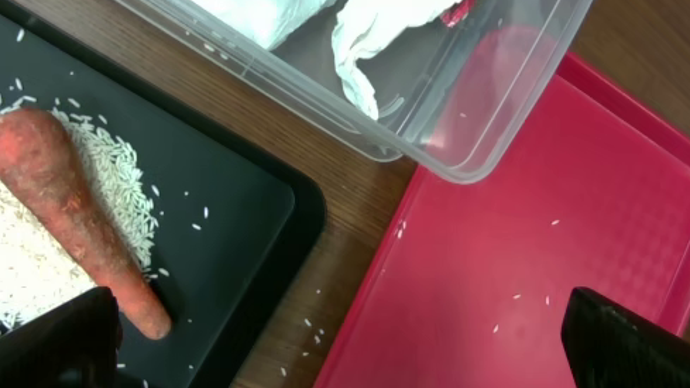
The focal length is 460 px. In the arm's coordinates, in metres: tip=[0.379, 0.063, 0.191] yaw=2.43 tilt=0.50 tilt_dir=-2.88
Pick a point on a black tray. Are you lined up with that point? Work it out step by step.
Black tray: pixel (233, 261)
Where the gripper would land: (248, 188)
Error right in the picture ≈ -0.010 m
Error up in the picture ≈ -0.047 m
Picture right, in the arm's axes = (cos(yaw), sin(yaw)) = (cos(2.43), sin(2.43)) = (-0.757, 0.653)
Picture up, in the arm's axes = (-sin(yaw), cos(yaw)) = (-0.653, -0.757)
Move = error right × picture right + error up × picture up = -0.010 × (-0.757, 0.653) + (-0.047) × (-0.653, -0.757) = (0.038, 0.029) m
New position = tip + move = (0.379, 0.063) + (0.038, 0.029) = (0.417, 0.092) m
Length of the move = √(0.038² + 0.029²) = 0.048 m
Lined up (within 0.02 m)? 0.048 ≥ 0.02, so no
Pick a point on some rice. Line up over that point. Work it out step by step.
Rice: pixel (3, 273)
Where the gripper would land: (248, 188)
Error right in the picture ≈ -0.133 m
Error up in the picture ≈ -0.042 m
Picture right, in the arm's axes = (cos(yaw), sin(yaw)) = (cos(2.43), sin(2.43)) = (-0.757, 0.653)
Picture up, in the arm's axes = (-sin(yaw), cos(yaw)) = (-0.653, -0.757)
Move = error right × picture right + error up × picture up = -0.133 × (-0.757, 0.653) + (-0.042) × (-0.653, -0.757) = (0.128, -0.055) m
New position = tip + move = (0.379, 0.063) + (0.128, -0.055) = (0.507, 0.008) m
Length of the move = √(0.128² + (-0.055)²) = 0.139 m
Already lined up (within 0.02 m)? 0.139 ≥ 0.02, so no
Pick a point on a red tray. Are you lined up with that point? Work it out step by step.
Red tray: pixel (596, 212)
Where the gripper would land: (248, 188)
Error right in the picture ≈ 0.279 m
Error up in the picture ≈ -0.029 m
Picture right, in the arm's axes = (cos(yaw), sin(yaw)) = (cos(2.43), sin(2.43)) = (-0.757, 0.653)
Picture up, in the arm's axes = (-sin(yaw), cos(yaw)) = (-0.653, -0.757)
Move = error right × picture right + error up × picture up = 0.279 × (-0.757, 0.653) + (-0.029) × (-0.653, -0.757) = (-0.192, 0.204) m
New position = tip + move = (0.379, 0.063) + (-0.192, 0.204) = (0.187, 0.267) m
Length of the move = √((-0.192)² + 0.204²) = 0.280 m
Lined up (within 0.02 m)? 0.280 ≥ 0.02, so no
